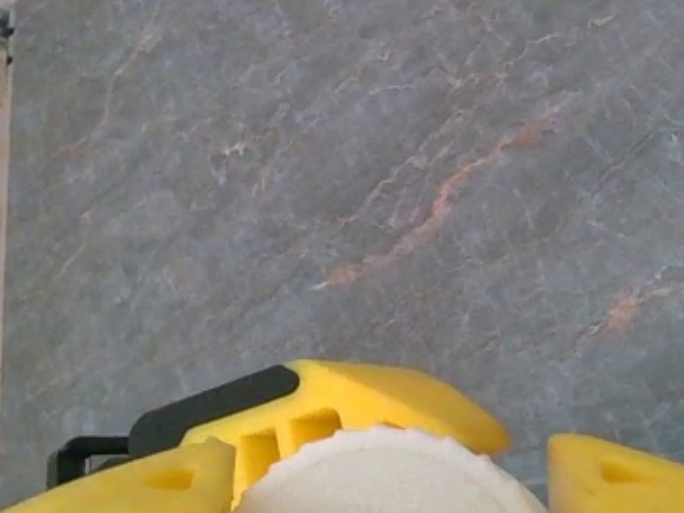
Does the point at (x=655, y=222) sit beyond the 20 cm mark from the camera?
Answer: yes
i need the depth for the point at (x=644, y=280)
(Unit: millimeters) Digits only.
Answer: 339
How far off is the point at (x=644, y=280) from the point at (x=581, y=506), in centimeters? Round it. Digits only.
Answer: 29
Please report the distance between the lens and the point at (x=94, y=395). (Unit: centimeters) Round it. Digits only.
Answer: 59
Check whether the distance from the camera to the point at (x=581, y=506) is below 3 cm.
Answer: no
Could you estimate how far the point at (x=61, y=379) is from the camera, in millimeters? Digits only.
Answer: 622
